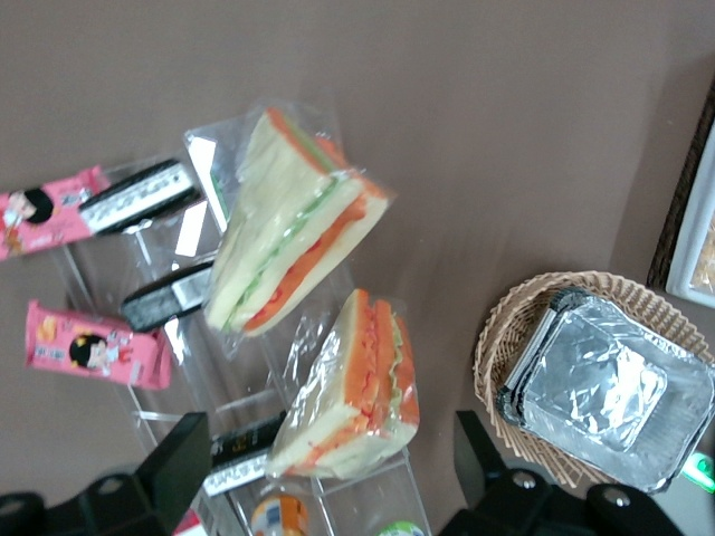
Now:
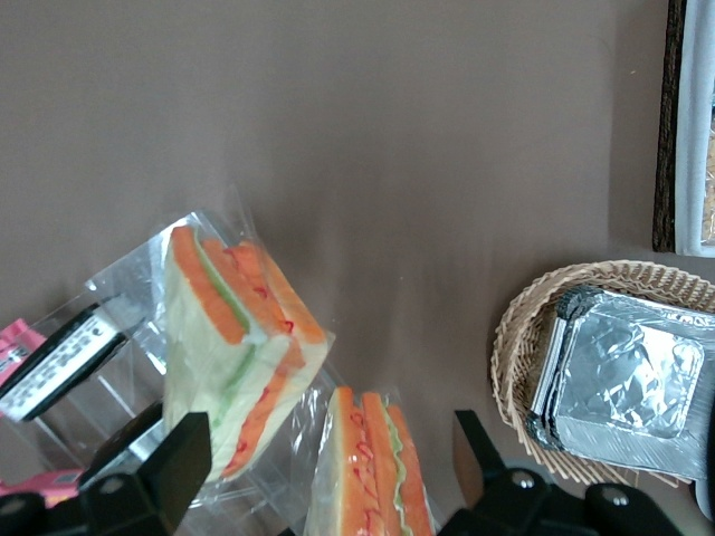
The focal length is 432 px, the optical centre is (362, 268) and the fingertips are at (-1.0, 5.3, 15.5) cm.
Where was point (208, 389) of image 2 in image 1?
[284, 213]
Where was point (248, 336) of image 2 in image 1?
[334, 173]
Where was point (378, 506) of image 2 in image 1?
[375, 372]
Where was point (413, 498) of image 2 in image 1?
[405, 377]
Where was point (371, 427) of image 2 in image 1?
[379, 323]
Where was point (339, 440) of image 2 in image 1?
[352, 320]
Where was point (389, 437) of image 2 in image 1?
[392, 335]
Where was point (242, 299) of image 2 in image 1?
[328, 155]
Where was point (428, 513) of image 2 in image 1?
[413, 392]
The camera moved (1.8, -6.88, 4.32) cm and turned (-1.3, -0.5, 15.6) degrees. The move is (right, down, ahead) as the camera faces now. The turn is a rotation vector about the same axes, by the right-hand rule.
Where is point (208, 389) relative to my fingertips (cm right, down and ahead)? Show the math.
In image 1: (284, 213)
Lens distortion: small
Corrected for the turn = (284, 213) rotated by (1.3, 0.5, -15.6) degrees = (274, 226)
Shift in y = 226 − 389 = -163 px
Pixels from centre = 226 − 268 = -42 px
Depth = (focal length × move down − pixels from centre × move ahead) ÷ shift = (432 × (-6.88) − (-42) × 4.32) ÷ (-163) = (-2972.16 − (-181.44)) ÷ (-163) = -2790.72 ÷ (-163) = 17.1 cm
Right of the camera = (x − centre x) × depth ÷ focal length = (208 − 362) × 17.1 ÷ 432 = -6.1 cm
Down from the camera = (y − centre y) × depth ÷ focal length = (389 − 268) × 17.1 ÷ 432 = 4.8 cm
Offset = (right, down, depth) − fingertips = (-6.1, 4.8, 17.1) − (-1.0, 5.3, 15.5) = (-5.1, -0.5, 1.6) cm
Between the fingers? no
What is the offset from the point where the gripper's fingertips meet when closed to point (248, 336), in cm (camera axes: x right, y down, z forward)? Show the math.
In image 1: (334, 173)
Lens distortion: small
Corrected for the turn = (334, 173) rotated by (1.3, 0.5, -15.6) degrees = (312, 173)
Shift in y = 173 − 336 = -163 px
Pixels from centre = 173 − 268 = -95 px
Depth = (focal length × move down − pixels from centre × move ahead) ÷ shift = (432 × (-6.88) − (-95) × 4.32) ÷ (-163) = (-2972.16 − (-410.4)) ÷ (-163) = -2561.76 ÷ (-163) = 15.7 cm
Right of the camera = (x − centre x) × depth ÷ focal length = (248 − 362) × 15.7 ÷ 432 = -4.1 cm
Down from the camera = (y − centre y) × depth ÷ focal length = (336 − 268) × 15.7 ÷ 432 = 2.5 cm
Offset = (right, down, depth) − fingertips = (-4.1, 2.5, 15.7) − (-1.0, 5.3, 15.5) = (-3.1, -2.8, 0.2) cm
Between the fingers? no
